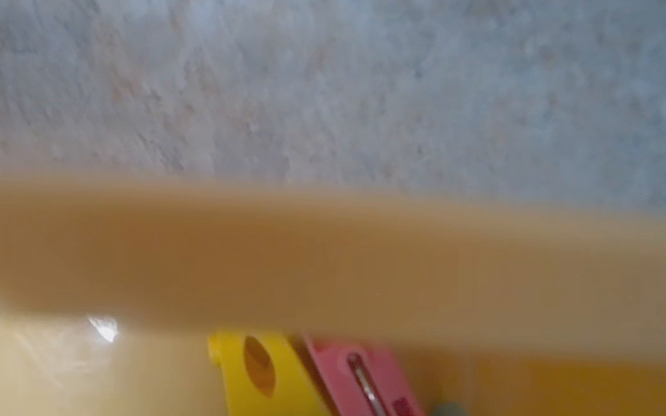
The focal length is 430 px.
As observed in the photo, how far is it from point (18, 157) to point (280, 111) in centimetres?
5.1

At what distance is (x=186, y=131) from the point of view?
0.079m

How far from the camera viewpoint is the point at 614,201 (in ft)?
0.327

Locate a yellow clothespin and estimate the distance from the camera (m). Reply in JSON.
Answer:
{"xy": [266, 401], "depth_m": 0.079}

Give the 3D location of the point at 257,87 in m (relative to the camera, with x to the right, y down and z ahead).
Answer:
(-0.015, -0.021, 0.081)

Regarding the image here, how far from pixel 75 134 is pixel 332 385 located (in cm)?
6.5

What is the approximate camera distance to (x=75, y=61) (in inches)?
2.84

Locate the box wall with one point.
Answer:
(306, 263)

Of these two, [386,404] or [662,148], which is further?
[662,148]

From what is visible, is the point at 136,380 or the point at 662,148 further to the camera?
the point at 662,148

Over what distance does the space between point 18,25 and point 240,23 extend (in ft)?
0.132

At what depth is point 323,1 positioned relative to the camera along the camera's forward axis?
0.265 ft

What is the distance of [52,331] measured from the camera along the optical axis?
0.247 ft

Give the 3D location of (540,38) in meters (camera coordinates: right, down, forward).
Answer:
(0.036, -0.028, 0.091)

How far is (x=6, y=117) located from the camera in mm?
71

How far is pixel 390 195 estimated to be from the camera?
0.293ft

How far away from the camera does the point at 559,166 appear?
96 millimetres

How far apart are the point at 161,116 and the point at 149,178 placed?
0.011m
